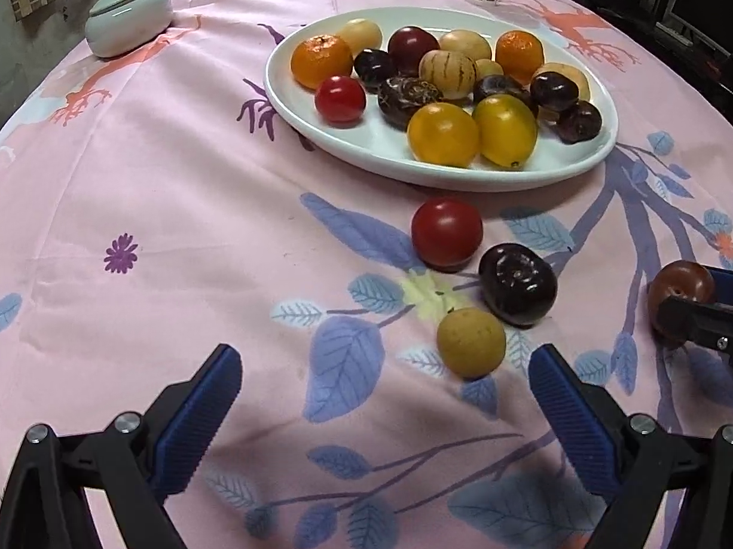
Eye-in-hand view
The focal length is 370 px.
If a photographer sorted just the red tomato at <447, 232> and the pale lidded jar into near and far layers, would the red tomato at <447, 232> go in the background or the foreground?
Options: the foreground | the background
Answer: the foreground
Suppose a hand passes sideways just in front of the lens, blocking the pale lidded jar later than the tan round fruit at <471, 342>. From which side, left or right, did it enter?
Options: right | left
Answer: right
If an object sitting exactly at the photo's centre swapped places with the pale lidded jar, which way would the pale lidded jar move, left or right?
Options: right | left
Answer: right
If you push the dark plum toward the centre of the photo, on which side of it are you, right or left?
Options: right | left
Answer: right
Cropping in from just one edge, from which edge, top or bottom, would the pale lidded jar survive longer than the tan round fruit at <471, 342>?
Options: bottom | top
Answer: bottom
